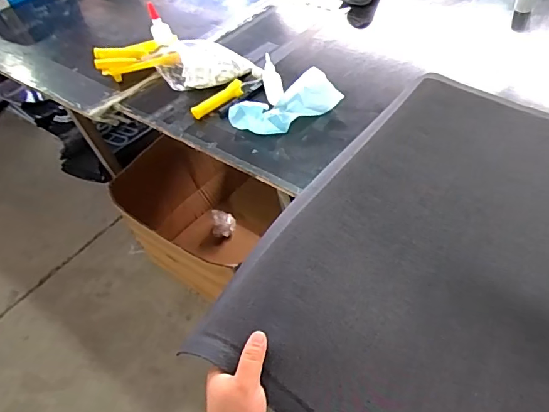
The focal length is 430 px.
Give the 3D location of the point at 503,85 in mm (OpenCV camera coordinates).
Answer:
(554, -292, 952)

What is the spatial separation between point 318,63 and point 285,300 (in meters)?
0.710

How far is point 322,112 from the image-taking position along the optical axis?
0.973m

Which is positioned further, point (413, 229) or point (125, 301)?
point (125, 301)

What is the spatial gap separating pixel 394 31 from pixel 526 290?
93.6cm

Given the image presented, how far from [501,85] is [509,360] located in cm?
69.4

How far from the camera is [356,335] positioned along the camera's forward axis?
53.4 centimetres

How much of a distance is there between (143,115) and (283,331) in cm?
70.9

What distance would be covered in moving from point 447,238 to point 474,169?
180 millimetres

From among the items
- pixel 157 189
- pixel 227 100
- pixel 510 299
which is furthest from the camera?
pixel 157 189

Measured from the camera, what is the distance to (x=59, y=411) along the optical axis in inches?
61.54

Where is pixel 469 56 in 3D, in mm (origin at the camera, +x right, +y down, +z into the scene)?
(547, -419, 1117)

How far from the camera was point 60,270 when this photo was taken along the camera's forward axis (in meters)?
1.934

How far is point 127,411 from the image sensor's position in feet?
4.823

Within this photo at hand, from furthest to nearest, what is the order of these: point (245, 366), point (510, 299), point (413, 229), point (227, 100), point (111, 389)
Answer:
point (111, 389) → point (227, 100) → point (413, 229) → point (510, 299) → point (245, 366)

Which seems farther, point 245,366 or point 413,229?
point 413,229

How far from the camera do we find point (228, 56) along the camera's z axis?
42.77 inches

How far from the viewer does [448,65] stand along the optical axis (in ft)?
3.518

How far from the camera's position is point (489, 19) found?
1200mm

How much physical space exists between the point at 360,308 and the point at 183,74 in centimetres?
79.7

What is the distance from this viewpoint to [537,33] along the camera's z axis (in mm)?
1102

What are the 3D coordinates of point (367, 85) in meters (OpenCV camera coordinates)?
(0.226, -0.287, 0.994)

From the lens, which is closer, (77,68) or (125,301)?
(77,68)
